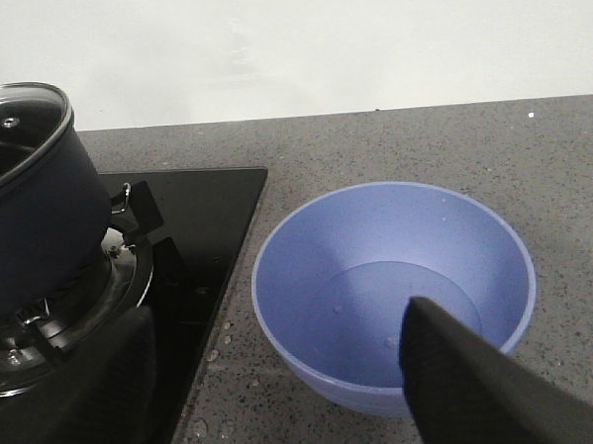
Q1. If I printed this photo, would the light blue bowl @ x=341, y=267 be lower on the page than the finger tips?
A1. Nope.

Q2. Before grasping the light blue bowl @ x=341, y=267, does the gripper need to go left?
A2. Nope

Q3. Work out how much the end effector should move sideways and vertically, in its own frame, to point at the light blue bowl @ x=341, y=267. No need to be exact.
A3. The gripper should go 5 cm right and 9 cm down.

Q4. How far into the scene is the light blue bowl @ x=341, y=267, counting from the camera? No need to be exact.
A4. It's 34 cm away.

